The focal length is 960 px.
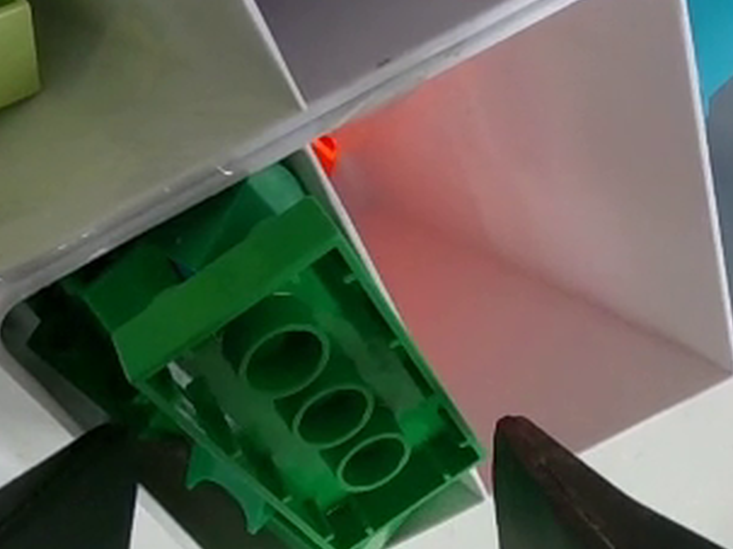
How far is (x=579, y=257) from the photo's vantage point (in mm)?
199

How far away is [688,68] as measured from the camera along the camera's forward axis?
139 mm

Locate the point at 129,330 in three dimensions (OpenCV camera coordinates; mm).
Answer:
(-31, 7, 123)

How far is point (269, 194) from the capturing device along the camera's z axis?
13.1 centimetres

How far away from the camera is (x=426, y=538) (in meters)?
0.34

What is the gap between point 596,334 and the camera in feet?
0.66

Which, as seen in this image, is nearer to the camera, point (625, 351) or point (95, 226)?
point (95, 226)

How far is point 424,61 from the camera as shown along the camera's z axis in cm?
12.6

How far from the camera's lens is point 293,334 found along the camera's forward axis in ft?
0.43

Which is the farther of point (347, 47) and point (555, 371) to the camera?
point (555, 371)

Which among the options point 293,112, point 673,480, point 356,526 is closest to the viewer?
point 293,112

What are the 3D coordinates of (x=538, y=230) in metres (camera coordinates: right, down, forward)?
(0.036, -0.009, 0.203)

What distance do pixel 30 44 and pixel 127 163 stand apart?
0.03 meters

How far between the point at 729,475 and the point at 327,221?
43.9 cm

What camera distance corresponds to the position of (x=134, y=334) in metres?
0.12

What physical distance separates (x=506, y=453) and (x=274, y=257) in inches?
1.66

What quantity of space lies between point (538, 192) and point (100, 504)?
4.24 inches
